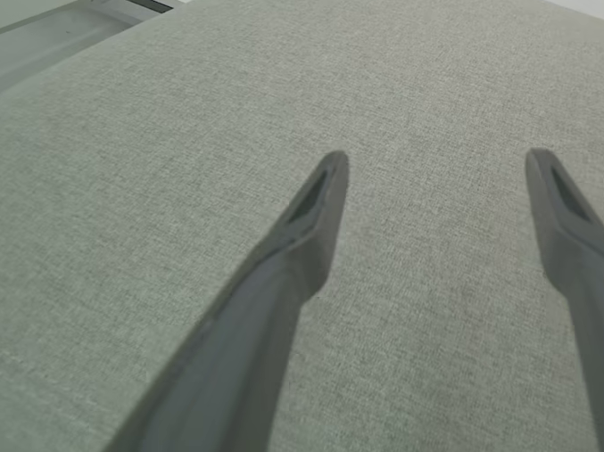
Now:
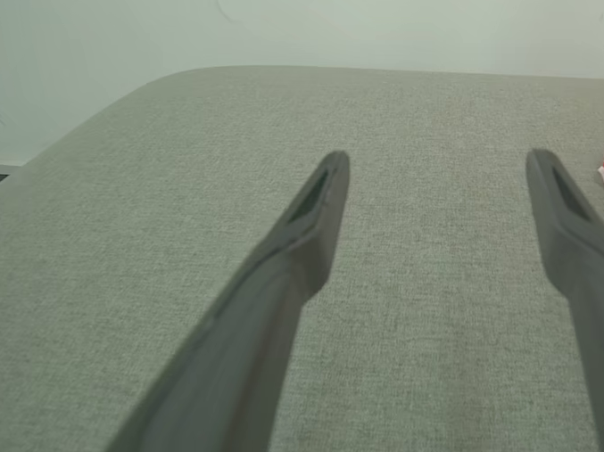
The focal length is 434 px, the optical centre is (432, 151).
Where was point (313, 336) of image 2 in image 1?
[479, 210]
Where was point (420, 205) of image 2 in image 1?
[589, 132]
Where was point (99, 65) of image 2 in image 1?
out of view
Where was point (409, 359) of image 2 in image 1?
hidden
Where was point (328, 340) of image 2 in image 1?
[493, 218]
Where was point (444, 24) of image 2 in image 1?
out of view
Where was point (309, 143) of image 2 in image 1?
[482, 43]
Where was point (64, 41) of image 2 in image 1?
out of view
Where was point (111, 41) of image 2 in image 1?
out of view
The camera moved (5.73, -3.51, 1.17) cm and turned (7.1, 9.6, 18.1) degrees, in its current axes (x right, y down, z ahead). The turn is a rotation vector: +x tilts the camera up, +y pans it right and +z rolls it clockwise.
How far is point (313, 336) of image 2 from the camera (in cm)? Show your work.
Same point in image 1: (479, 210)
Lens distortion: small
Without the rotation = (479, 210) rotated by (-7.1, -9.6, -18.1) degrees = (432, 258)
Shift in x = 432 − 313 = 119 px
Pixels from centre = 432 − 432 = 0 px
Depth = (focal length × move right − pixels from centre × move ahead) ÷ shift = (434 × 5.73 − 0 × 1.17) ÷ 119 = (2486.82 − 0) ÷ 119 = 2486.82 ÷ 119 = 20.9 cm
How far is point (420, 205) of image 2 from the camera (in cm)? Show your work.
Same point in image 1: (589, 132)
Lens distortion: small
Without the rotation = (589, 132) rotated by (-7.1, -9.6, -18.1) degrees = (507, 150)
Shift in x = 507 − 420 = 87 px
Pixels from centre = 507 − 432 = 75 px
Depth = (focal length × move right − pixels from centre × move ahead) ÷ shift = (434 × 5.73 − 75 × 1.17) ÷ 87 = (2486.82 − 87.75) ÷ 87 = 2399.07 ÷ 87 = 27.6 cm
